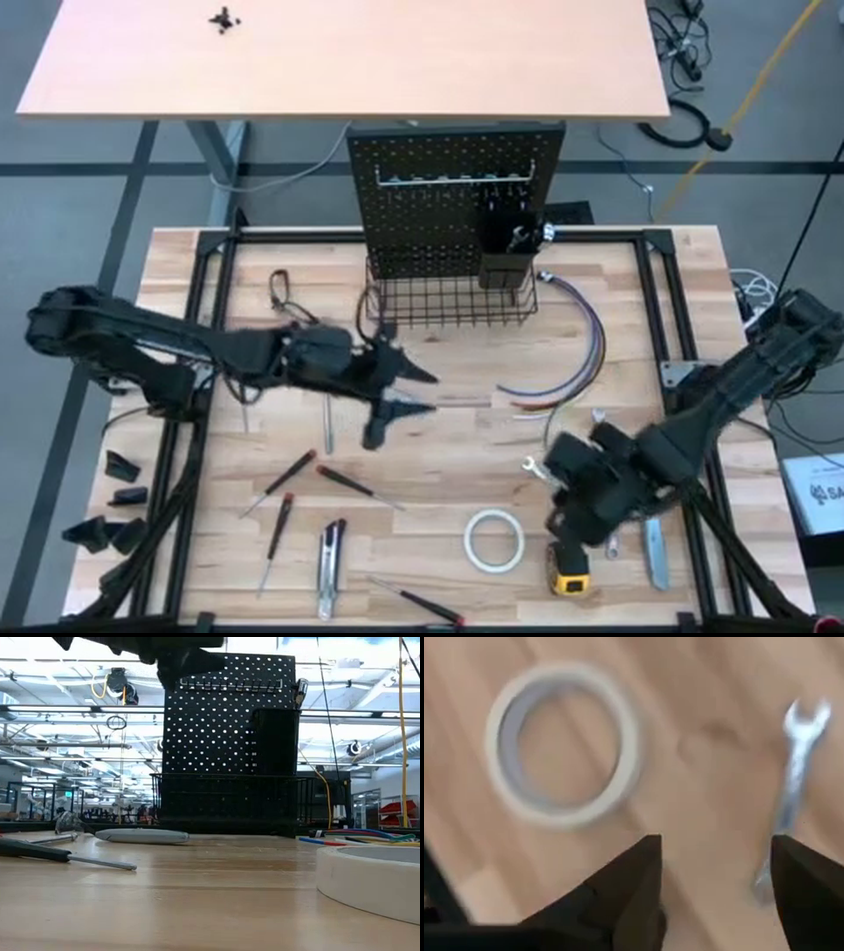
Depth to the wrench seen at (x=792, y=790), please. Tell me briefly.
Depth: 21.6 centimetres.
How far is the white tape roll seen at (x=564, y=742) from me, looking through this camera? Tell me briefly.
Approximately 25.7 centimetres.
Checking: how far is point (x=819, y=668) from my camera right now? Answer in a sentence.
Point (x=819, y=668) sits about 21.0 centimetres away.
